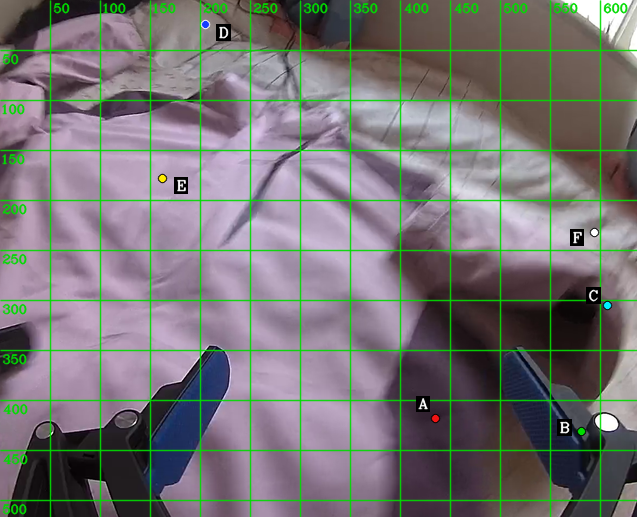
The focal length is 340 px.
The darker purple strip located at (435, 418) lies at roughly 18.5 centimeters from the camera.
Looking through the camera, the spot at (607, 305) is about 18.0 centimeters away.
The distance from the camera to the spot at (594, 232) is 49.7 centimeters.
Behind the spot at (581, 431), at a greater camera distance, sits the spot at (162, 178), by 24.8 centimeters.
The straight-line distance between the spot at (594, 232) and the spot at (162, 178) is 73.3 centimeters.
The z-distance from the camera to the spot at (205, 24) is 56.5 centimeters.
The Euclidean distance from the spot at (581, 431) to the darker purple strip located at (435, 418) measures 14.4 centimeters.
